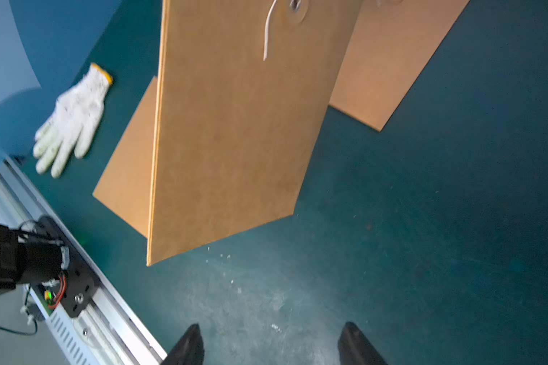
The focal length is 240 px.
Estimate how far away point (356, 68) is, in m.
0.341
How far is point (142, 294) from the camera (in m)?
0.376
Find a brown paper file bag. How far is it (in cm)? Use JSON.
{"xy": [231, 131], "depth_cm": 16.8}
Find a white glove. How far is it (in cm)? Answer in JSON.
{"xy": [71, 120], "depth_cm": 50.1}
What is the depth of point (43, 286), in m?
0.437
